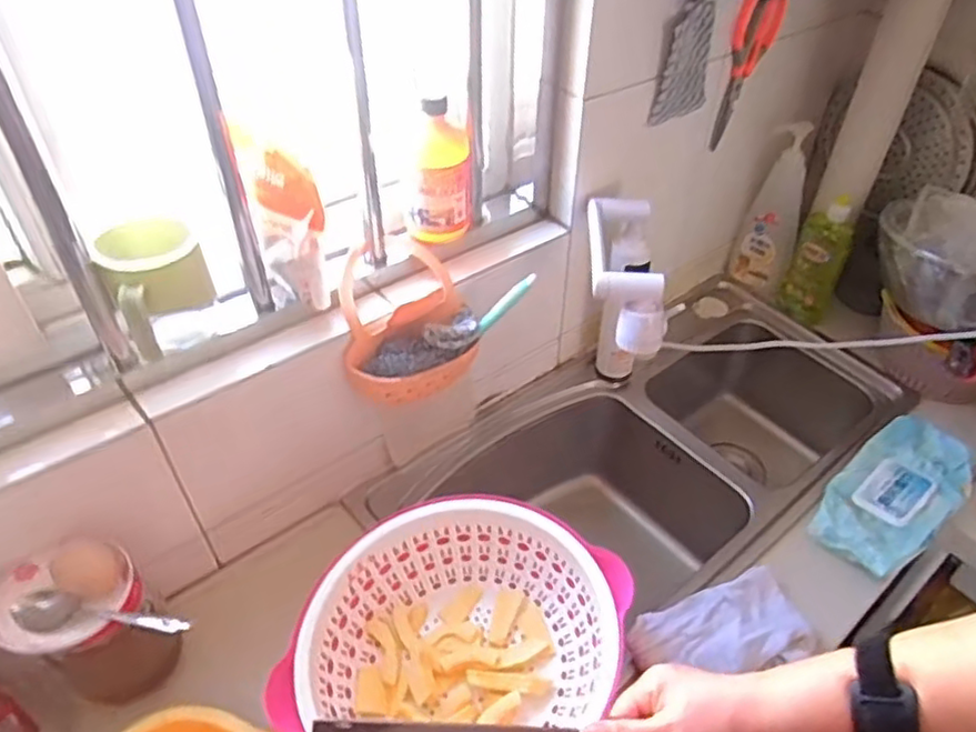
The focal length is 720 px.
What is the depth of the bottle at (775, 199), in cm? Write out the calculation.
Edge pixels: (813, 125), (747, 289)
True span ≈ 28.2 cm
Span in pixels = sqrt((813 - 747)^2 + (289 - 125)^2) = 177 px
Distance = focal length * true span / span in pixels = 720 * 28.2 / 177 = 114.7 cm
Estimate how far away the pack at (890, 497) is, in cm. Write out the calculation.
Edge pixels: (948, 432), (839, 557)
True span ≈ 21.1 cm
Span in pixels = sqrt((948 - 839)^2 + (557 - 432)^2) = 166 px
Distance = focal length * true span / span in pixels = 720 * 21.1 / 166 = 91.5 cm
